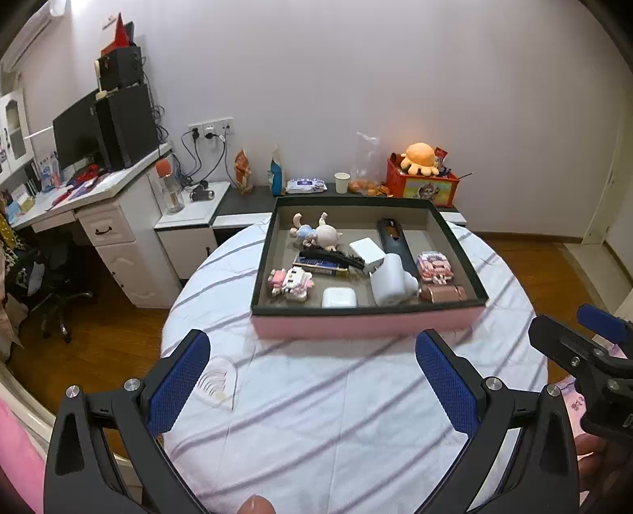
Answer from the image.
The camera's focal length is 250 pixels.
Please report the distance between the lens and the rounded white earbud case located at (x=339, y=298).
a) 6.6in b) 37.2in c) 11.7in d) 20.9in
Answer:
c) 11.7in
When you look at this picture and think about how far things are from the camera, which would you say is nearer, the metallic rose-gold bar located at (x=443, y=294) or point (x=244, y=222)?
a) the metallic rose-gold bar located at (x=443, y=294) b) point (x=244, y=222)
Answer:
a) the metallic rose-gold bar located at (x=443, y=294)
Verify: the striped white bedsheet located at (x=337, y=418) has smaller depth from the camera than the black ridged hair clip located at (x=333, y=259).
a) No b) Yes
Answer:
b) Yes
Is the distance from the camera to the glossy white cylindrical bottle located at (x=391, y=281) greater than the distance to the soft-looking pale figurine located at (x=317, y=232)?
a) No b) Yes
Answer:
a) No
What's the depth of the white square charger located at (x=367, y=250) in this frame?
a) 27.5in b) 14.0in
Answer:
b) 14.0in
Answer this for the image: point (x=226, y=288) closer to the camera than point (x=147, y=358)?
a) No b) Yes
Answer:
b) Yes
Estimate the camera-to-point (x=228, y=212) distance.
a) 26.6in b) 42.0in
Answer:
b) 42.0in
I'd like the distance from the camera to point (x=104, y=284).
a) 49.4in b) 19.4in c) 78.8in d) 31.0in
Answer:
a) 49.4in
